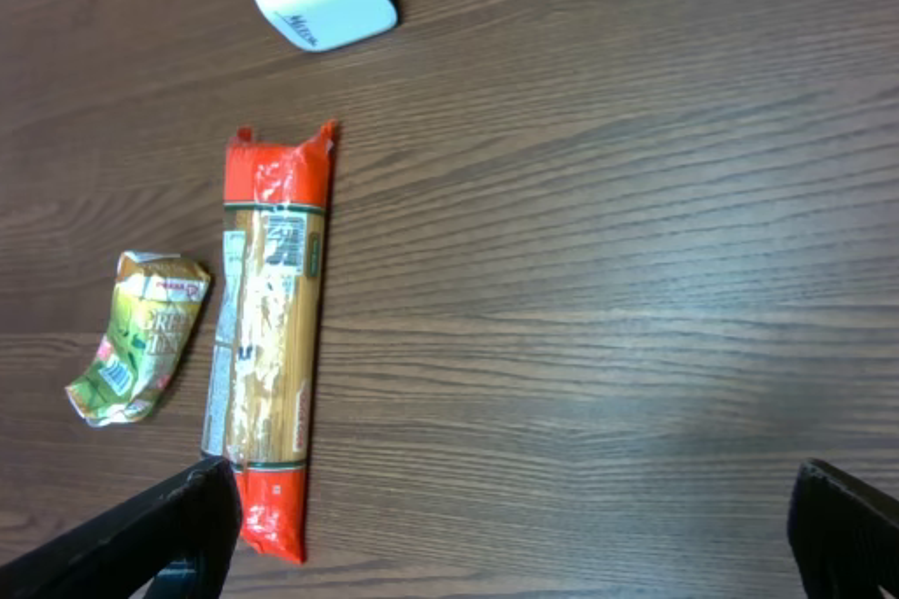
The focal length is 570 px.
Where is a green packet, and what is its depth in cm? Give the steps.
Position in the image: (160, 289)
Edges: (102, 424), (171, 254)
Size in pixels = √((171 − 102)² + (424 − 254)²) = 183 px
True size ≈ 14.2 cm
Depth = focal length × true size ÷ size in pixels = 570 × 14.2 ÷ 183 = 44.2 cm
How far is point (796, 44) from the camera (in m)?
0.329
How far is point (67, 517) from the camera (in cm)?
49.1
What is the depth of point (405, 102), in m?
0.414
